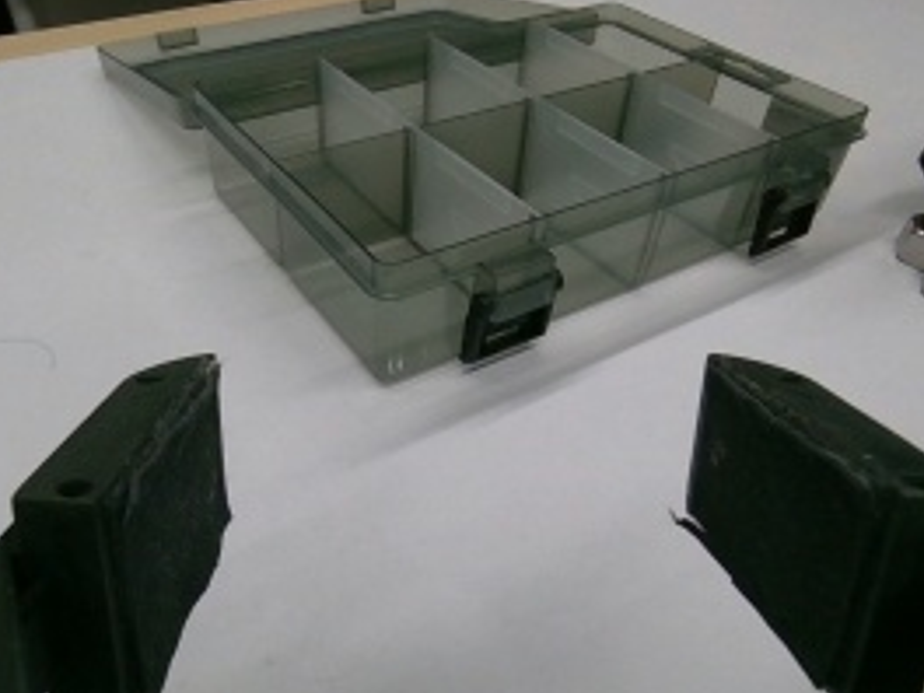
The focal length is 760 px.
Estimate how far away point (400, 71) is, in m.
0.299
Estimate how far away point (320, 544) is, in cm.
17.6
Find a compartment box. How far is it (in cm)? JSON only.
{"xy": [481, 204], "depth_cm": 22.2}
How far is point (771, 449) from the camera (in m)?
0.088
